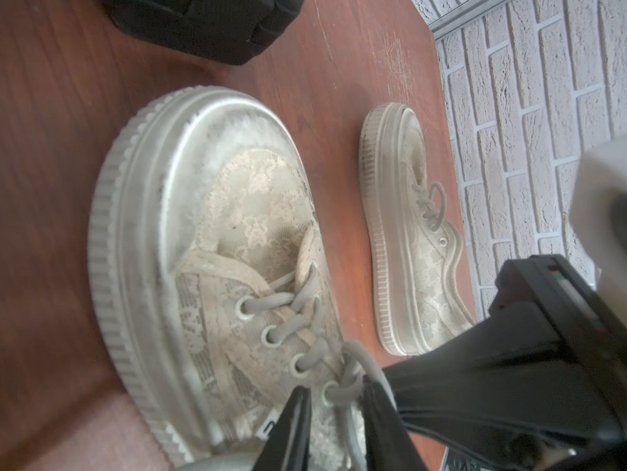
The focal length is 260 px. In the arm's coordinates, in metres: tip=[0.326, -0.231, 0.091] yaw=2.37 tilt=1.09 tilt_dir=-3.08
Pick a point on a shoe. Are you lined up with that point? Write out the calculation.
Shoe: at (423, 316)
Spot straight below the gripper: (303, 384)
Error right in the image ≈ 0.170 m
Error up in the image ≈ 0.023 m
Image right, in the arm's axes = (cos(yaw), sin(yaw)) = (cos(2.37), sin(2.37)) = (-0.717, 0.697)
Image up, in the arm's axes = (-sin(yaw), cos(yaw)) = (-0.697, -0.717)
Move = error right × image right + error up × image up = 0.170 × (-0.717, 0.697) + 0.023 × (-0.697, -0.717) = (-0.138, 0.102) m
New position = tip + move = (0.326, -0.231) + (-0.138, 0.102) = (0.188, -0.129) m
Distance to move = √((-0.138)² + 0.102²) = 0.172 m
Lined up (within 0.02 m)? 0.172 ≥ 0.02, so no
